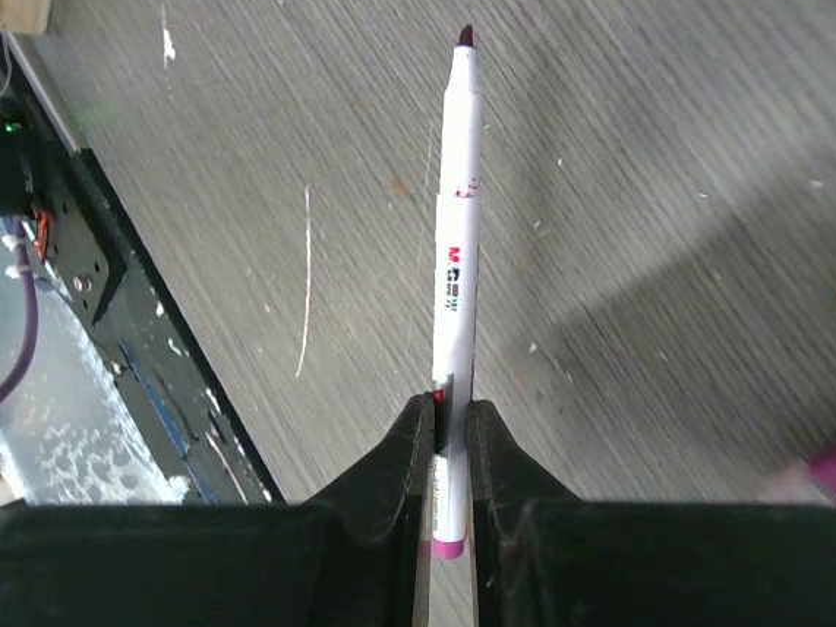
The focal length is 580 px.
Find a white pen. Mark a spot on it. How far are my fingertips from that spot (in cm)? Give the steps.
Where the fingertips would meet: at (452, 411), depth ≈ 14.9 cm
White pen: at (456, 204), depth ≈ 12.5 cm
Forward = object depth - fingertip depth = 12.5 - 14.9 = -2.4 cm
Right of the fingertips ≈ 0.1 cm
Down from the fingertips ≈ -4.8 cm
Straight-line distance = sqrt(forward^2 + right^2 + down^2) = sqrt((-2.4)^2 + 0.1^2 + (-4.8)^2) = 5.4 cm
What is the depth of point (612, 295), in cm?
14.4
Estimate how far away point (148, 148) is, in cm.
26.5
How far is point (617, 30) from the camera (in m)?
0.12
